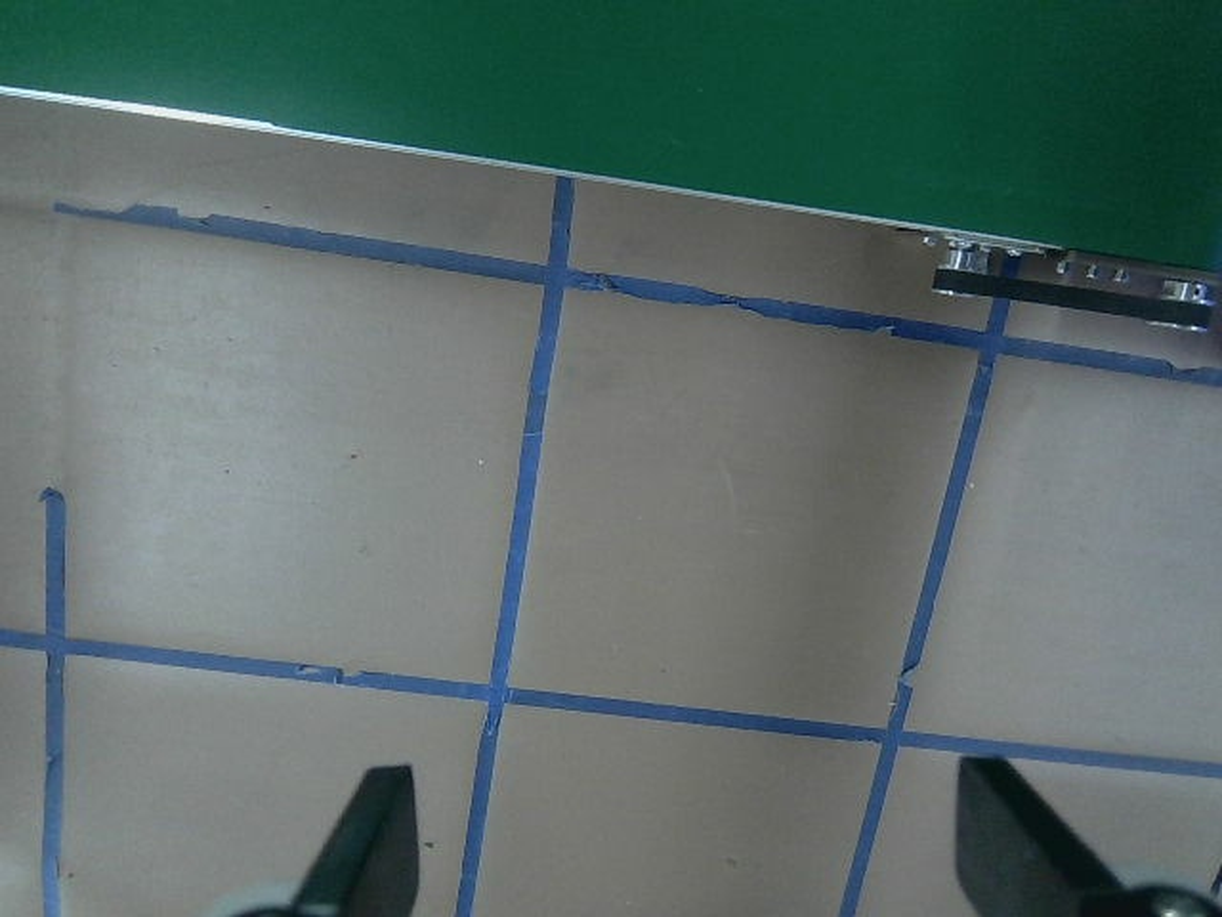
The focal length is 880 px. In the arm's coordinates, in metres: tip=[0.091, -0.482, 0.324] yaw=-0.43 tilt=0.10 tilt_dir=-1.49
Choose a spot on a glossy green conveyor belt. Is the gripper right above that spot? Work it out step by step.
Glossy green conveyor belt: at (1020, 119)
Where the gripper would land: (610, 461)
Offset right in the image ≈ 0.177 m
Offset up in the image ≈ 0.161 m
Image right, in the arm's axes = (cos(yaw), sin(yaw)) = (cos(-0.43), sin(-0.43)) = (0.909, -0.417)
Image up, in the arm's axes = (-sin(yaw), cos(yaw)) = (0.417, 0.909)
Move = offset right × image right + offset up × image up = 0.177 × (0.909, -0.417) + 0.161 × (0.417, 0.909) = (0.228, 0.073) m
Target = tip + move = (0.091, -0.482) + (0.228, 0.073) = (0.319, -0.409) m
Length of the move = √(0.228² + 0.073²) = 0.239 m
Lined up (within 0.02 m)? 0.239 ≥ 0.02, so no
